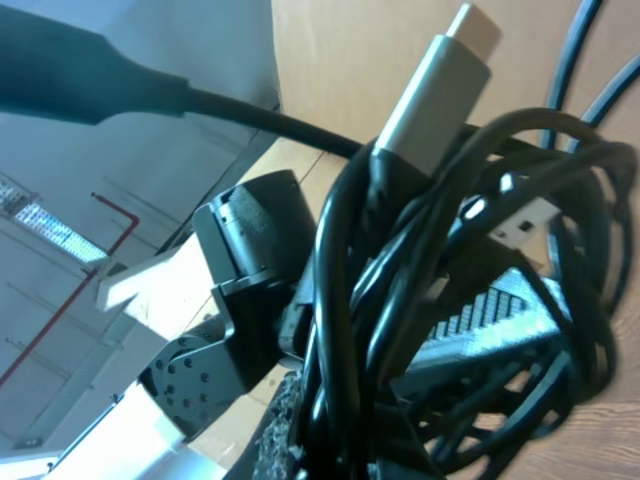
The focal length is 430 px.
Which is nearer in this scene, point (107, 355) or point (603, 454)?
point (603, 454)

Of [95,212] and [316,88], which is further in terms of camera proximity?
[95,212]

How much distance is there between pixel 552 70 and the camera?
23.62 inches

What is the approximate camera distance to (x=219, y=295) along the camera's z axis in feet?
0.88

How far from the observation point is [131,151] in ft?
10.55

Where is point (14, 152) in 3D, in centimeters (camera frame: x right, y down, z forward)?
(-187.4, -53.7, 277.3)

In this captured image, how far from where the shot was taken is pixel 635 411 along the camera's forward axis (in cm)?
43.7

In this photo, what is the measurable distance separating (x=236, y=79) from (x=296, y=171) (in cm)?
232.2

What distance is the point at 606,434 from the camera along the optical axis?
18.35 inches

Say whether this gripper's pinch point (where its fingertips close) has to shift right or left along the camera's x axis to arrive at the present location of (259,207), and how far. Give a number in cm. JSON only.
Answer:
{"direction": "left", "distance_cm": 4.1}

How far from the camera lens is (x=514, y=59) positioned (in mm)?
625

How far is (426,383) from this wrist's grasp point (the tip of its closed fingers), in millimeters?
72

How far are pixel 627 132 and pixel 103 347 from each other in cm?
359.8

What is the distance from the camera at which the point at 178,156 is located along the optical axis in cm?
341.3

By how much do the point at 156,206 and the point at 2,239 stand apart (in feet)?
3.20

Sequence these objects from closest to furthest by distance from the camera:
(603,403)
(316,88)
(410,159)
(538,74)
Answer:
1. (410,159)
2. (603,403)
3. (538,74)
4. (316,88)

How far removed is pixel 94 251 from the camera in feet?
10.77

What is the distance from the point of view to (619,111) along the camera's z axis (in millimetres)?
590

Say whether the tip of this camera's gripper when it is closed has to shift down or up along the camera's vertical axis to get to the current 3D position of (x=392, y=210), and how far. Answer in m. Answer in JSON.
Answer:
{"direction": "up", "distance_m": 0.041}

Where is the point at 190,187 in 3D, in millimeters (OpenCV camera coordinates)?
(-1027, -420, 3521)

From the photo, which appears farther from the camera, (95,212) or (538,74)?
(95,212)

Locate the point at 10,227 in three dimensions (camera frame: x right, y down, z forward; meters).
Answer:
(-2.009, -0.083, 2.940)

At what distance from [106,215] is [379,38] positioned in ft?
9.89

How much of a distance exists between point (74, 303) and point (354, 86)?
3.14 metres

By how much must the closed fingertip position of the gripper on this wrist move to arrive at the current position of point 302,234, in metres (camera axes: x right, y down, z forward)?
(-0.017, -0.038, 0.165)

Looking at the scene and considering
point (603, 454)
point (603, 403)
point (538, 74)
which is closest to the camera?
point (603, 454)

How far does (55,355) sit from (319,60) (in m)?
3.27
